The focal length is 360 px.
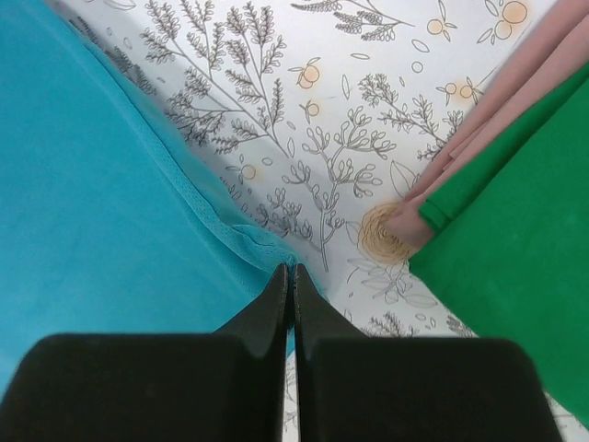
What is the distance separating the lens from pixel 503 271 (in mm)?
177

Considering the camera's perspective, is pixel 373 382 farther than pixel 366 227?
No

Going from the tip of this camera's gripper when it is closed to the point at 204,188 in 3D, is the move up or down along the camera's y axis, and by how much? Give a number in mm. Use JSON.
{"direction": "up", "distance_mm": 39}

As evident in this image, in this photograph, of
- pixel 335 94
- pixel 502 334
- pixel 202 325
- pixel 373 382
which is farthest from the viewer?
pixel 202 325

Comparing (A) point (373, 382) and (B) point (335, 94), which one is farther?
(B) point (335, 94)

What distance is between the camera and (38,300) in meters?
0.253

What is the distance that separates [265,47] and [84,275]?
190mm

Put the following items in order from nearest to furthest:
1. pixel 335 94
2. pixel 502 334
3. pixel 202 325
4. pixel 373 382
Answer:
pixel 373 382 < pixel 502 334 < pixel 335 94 < pixel 202 325

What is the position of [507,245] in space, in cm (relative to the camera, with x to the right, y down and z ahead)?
(10.3, 1.0, 17.4)

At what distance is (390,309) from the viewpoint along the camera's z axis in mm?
237

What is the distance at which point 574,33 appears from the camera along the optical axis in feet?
0.584

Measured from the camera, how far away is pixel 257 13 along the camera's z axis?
20.9cm

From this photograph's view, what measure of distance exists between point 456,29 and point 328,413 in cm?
22.8

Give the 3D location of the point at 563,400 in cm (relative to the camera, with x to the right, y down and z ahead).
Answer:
(15.2, 9.9, 20.2)

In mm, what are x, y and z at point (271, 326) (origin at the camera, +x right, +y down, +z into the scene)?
(-6, 23, 84)

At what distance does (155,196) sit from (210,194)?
0.048m

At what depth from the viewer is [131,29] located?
0.712 feet

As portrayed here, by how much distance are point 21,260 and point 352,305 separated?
22.9 cm

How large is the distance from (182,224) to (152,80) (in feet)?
0.298

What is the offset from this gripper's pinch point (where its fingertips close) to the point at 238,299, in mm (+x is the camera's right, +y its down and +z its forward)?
(-34, 28, 81)

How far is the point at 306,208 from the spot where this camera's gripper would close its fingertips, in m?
0.085

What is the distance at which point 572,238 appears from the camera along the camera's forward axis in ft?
0.556

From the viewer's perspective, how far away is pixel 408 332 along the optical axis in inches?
9.40

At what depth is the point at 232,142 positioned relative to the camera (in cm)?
22.5

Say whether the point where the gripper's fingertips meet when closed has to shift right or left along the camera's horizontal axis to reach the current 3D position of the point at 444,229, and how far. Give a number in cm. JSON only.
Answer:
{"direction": "right", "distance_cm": 7.6}

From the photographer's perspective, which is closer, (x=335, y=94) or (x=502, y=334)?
(x=502, y=334)
